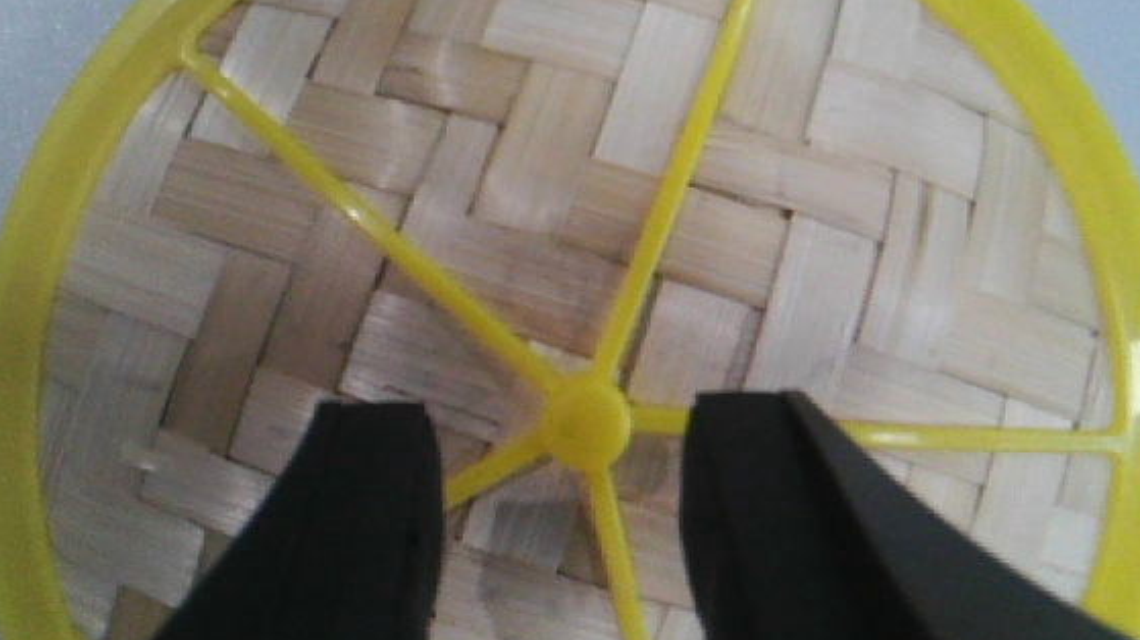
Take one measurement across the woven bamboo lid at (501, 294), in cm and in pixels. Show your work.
True size ~ 18.7 cm
Edge pixels: (56, 294), (1096, 294)
Apparent size = 1096 - 56 = 1040 px
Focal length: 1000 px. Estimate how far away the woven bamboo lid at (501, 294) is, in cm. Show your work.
Depth = focal length * true size / apparent size = 1000 * 18.7 / 1040 = 18.0 cm
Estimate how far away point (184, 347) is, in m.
0.173
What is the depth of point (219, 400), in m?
0.170
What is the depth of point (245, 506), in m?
0.168
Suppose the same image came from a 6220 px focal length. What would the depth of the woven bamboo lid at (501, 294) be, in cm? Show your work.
Depth = focal length * true size / apparent size = 6220 * 18.7 / 1040 = 111.8 cm
